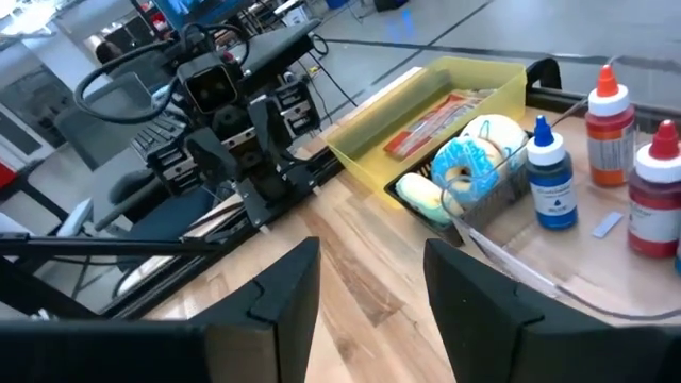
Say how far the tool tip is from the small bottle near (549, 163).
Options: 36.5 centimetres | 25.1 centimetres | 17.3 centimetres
25.1 centimetres

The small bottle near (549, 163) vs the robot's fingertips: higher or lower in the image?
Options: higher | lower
higher

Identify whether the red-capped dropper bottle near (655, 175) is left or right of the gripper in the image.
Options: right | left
right

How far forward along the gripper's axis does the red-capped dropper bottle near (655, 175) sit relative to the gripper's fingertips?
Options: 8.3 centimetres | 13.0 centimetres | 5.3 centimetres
13.0 centimetres

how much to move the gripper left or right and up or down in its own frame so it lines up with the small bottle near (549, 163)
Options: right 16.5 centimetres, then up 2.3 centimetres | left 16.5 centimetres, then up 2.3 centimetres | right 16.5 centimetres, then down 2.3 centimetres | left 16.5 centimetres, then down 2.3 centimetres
right 16.5 centimetres, then down 2.3 centimetres

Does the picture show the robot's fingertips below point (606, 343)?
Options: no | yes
no

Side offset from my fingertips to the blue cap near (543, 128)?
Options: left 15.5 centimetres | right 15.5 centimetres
right 15.5 centimetres

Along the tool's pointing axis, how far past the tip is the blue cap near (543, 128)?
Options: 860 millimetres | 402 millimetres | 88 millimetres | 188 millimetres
188 millimetres

